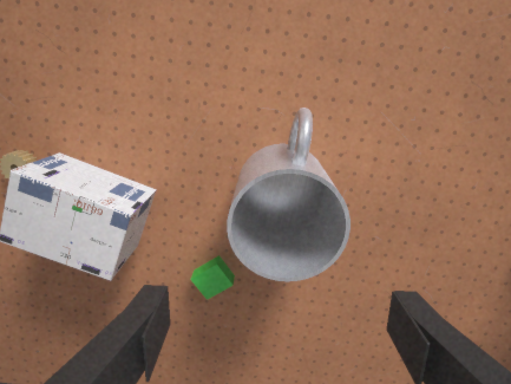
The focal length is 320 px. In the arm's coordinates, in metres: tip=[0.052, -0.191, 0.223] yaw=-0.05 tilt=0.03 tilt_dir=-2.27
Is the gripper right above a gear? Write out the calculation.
Gear: at (14, 161)
Going straight down, the gripper lands at: (270, 180)
Gap right in the image ≈ -0.233 m
Gap up in the image ≈ 0.015 m
Image right, in the arm's axes = (cos(yaw), sin(yaw)) = (cos(-0.05), sin(-0.05)) = (0.999, -0.050)
Image up, in the arm's axes = (-sin(yaw), cos(yaw)) = (0.050, 0.999)
Move = gap right × image right + gap up × image up = -0.233 × (0.999, -0.050) + 0.015 × (0.050, 0.999) = (-0.232, 0.027) m
Goal = tip + move = (0.052, -0.191) + (-0.232, 0.027) = (-0.180, -0.164) m
Length of the move = √((-0.232)² + 0.027²) = 0.234 m
Lined up (within 0.02 m)? 0.234 ≥ 0.02, so no
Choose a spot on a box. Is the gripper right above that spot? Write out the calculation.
Box: at (74, 214)
Going straight down, the gripper lands at: (270, 180)
Gap right in the image ≈ -0.155 m
Gap up in the image ≈ -0.014 m
Image right, in the arm's axes = (cos(yaw), sin(yaw)) = (cos(-0.05), sin(-0.05)) = (0.999, -0.050)
Image up, in the arm's axes = (-sin(yaw), cos(yaw)) = (0.050, 0.999)
Move = gap right × image right + gap up × image up = -0.155 × (0.999, -0.050) + (-0.014) × (0.050, 0.999) = (-0.156, -0.006) m
Goal = tip + move = (0.052, -0.191) + (-0.156, -0.006) = (-0.104, -0.197) m
Length of the move = √((-0.156)² + (-0.006)²) = 0.156 m
Lined up (within 0.02 m)? 0.156 ≥ 0.02, so no
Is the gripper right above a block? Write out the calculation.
Block: at (213, 278)
Going straight down, the gripper lands at: (270, 180)
Gap right in the image ≈ -0.054 m
Gap up in the image ≈ -0.098 m
Image right, in the arm's axes = (cos(yaw), sin(yaw)) = (cos(-0.05), sin(-0.05)) = (0.999, -0.050)
Image up, in the arm's axes = (-sin(yaw), cos(yaw)) = (0.050, 0.999)
Move = gap right × image right + gap up × image up = -0.054 × (0.999, -0.050) + (-0.098) × (0.050, 0.999) = (-0.059, -0.095) m
Goal = tip + move = (0.052, -0.191) + (-0.059, -0.095) = (-0.007, -0.286) m
Length of the move = √((-0.059)² + (-0.095)²) = 0.112 m
Lined up (within 0.02 m)? 0.112 ≥ 0.02, so no
